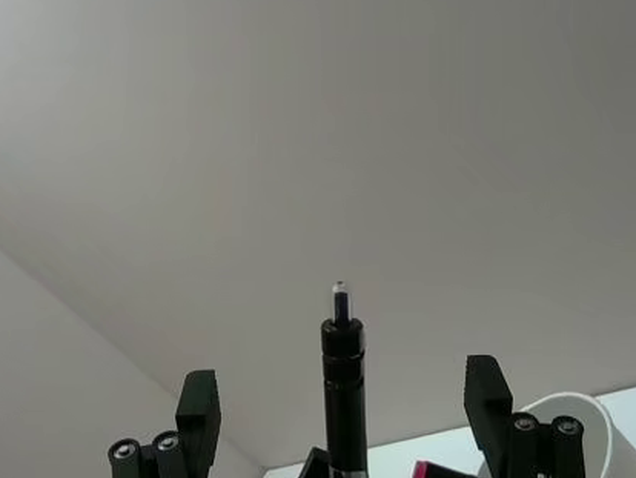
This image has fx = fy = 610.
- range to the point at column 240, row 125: 461 millimetres
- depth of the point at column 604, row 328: 430 millimetres
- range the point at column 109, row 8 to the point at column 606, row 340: 437 millimetres
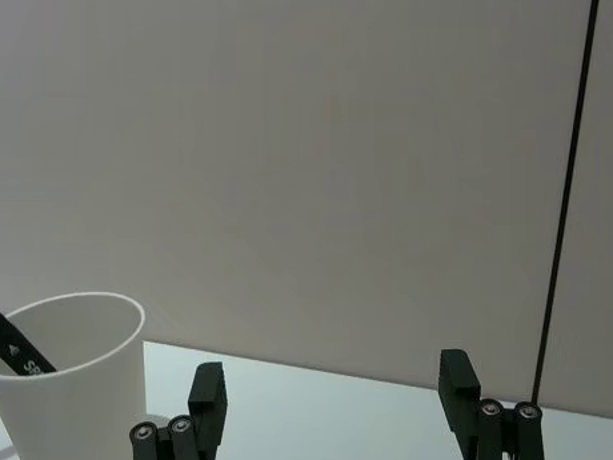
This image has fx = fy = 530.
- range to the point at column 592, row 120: 311 millimetres
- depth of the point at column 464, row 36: 316 millimetres
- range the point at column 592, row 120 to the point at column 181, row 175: 293 millimetres
